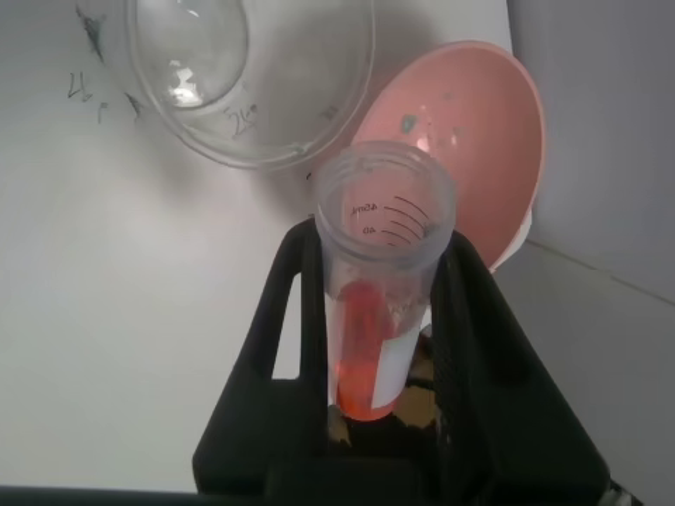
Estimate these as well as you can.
Check if the red-pigment test tube located at x=376, y=302 is closer to camera than pixel x=573, y=381.
a) No
b) Yes
b
depth check: pixel x=556, y=402 vs pixel x=660, y=478, which is farther
a) pixel x=556, y=402
b) pixel x=660, y=478
b
what is distance between the red-pigment test tube located at x=376, y=302 and pixel x=423, y=191
a) 0.031 m
b) 0.017 m
a
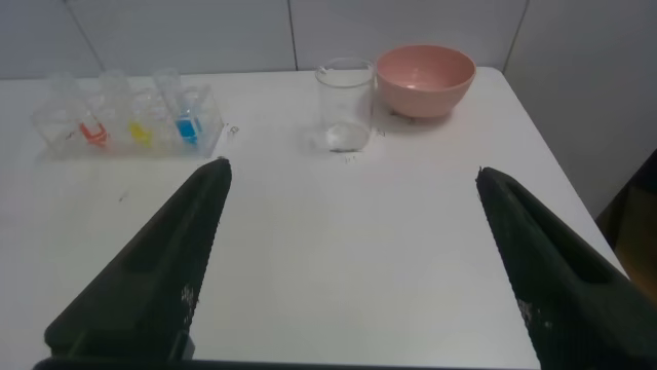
Check if pixel x=475, y=295 is closer to camera than pixel x=418, y=139.
a) Yes
b) No
a
depth check: the blue tube located at x=186, y=112 vs pixel x=611, y=295, which is farther
a) pixel x=611, y=295
b) the blue tube located at x=186, y=112
b
what is distance between pixel x=475, y=295 and pixel x=418, y=139
a) 0.243 m
b) 0.375 m
c) 0.580 m
a
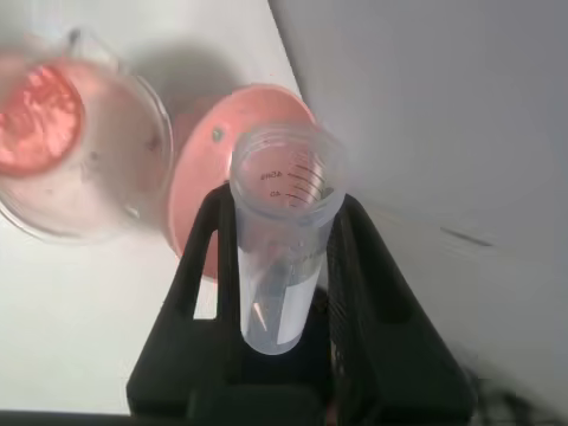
Check if pixel x=66, y=336 is closer to camera than the emptied red-pigment tube located at x=282, y=237.
a) Yes
b) No
b
depth check: pixel x=466, y=240 vs pixel x=424, y=127, which is farther
a) pixel x=466, y=240
b) pixel x=424, y=127
a
what is distance between the emptied red-pigment tube located at x=282, y=237 and pixel x=66, y=336
a) 0.067 m
b) 0.504 m
c) 0.131 m
d) 0.257 m
d
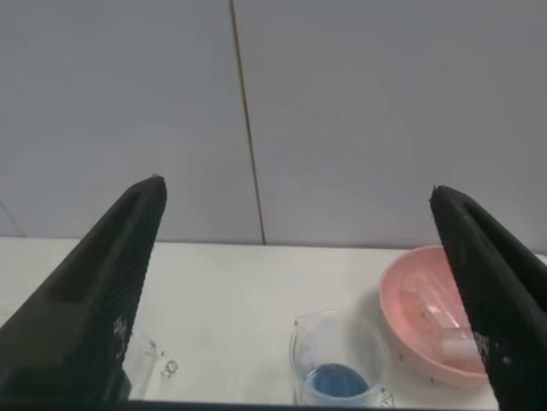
Check if pixel x=133, y=380 is closer to camera than pixel x=342, y=235.
a) No
b) Yes
b
depth check: pixel x=190, y=230 vs pixel x=446, y=57, which is farther
a) pixel x=190, y=230
b) pixel x=446, y=57
a
what is distance between the pink bowl located at x=413, y=315 and pixel x=190, y=230
a) 0.319 m
b) 0.493 m
c) 0.206 m
a
